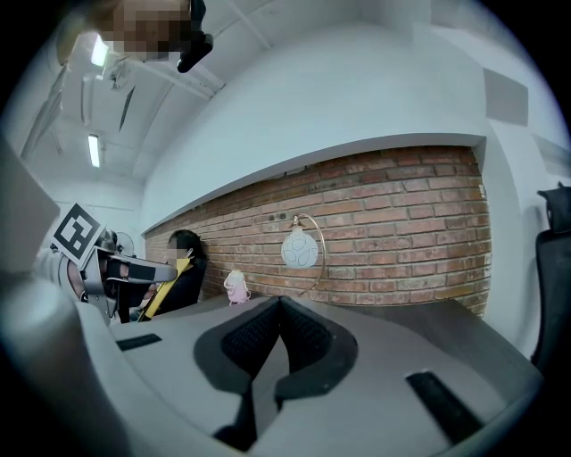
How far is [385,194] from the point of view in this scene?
48.1cm

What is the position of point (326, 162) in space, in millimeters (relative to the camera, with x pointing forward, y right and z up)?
(607, 207, 336)

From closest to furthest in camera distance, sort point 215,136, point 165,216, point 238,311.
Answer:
point 238,311 → point 215,136 → point 165,216

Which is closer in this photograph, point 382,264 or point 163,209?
point 382,264

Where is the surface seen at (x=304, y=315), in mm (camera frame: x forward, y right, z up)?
(81, 14, -57)

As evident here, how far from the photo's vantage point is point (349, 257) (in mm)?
543

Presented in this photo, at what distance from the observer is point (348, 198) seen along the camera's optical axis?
557mm

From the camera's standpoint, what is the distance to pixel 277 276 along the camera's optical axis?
705mm

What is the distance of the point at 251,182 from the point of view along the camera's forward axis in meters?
0.743

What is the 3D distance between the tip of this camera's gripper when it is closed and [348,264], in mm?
530

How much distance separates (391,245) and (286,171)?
612 mm

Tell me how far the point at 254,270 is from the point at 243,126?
0.892 m

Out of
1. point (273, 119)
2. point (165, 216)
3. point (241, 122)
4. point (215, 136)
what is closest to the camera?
point (273, 119)

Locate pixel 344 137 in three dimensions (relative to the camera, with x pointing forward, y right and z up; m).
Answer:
(0.435, 0.235, 0.360)

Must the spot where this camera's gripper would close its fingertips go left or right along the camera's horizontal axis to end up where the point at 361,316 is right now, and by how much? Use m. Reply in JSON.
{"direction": "right", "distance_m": 0.298}

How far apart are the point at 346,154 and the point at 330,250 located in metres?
0.428

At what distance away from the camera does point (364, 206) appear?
52.3 centimetres

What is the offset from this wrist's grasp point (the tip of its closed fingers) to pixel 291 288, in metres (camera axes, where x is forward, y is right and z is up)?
(0.554, 0.044, -0.249)

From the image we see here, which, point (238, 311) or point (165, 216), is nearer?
point (238, 311)

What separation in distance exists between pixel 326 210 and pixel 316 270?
283 millimetres

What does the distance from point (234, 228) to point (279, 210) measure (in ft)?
1.206

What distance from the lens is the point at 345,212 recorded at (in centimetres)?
56.1

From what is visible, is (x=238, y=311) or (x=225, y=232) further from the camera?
(x=225, y=232)

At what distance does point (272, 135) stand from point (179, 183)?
107.1cm

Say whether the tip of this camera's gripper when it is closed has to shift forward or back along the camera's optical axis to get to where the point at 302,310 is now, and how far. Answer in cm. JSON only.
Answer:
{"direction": "back", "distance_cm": 2.0}

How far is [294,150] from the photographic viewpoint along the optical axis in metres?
0.533

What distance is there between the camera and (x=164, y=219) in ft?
4.397
